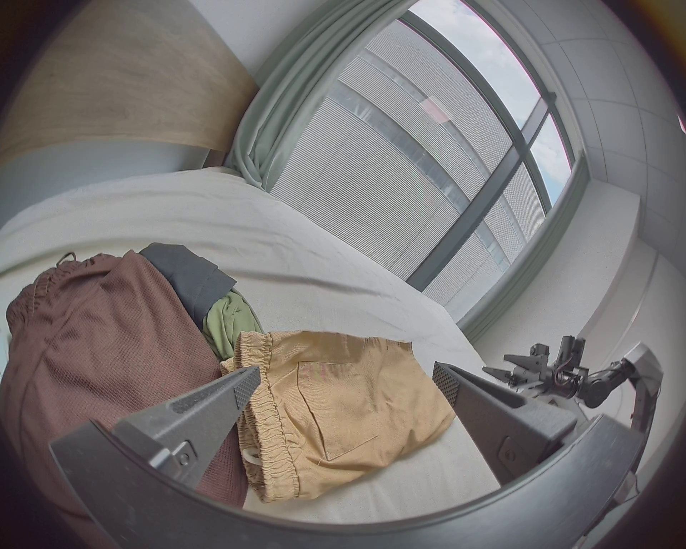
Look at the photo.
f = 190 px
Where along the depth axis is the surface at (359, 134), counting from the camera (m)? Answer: Its depth is about 0.960 metres.
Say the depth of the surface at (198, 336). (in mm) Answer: It's about 165 millimetres away.
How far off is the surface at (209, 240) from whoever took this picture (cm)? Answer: About 34.2 centimetres from the camera.
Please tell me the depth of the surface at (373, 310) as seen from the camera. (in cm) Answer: Close to 58.5 centimetres.
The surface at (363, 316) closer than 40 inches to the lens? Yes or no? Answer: yes
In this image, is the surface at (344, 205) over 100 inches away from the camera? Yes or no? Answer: no
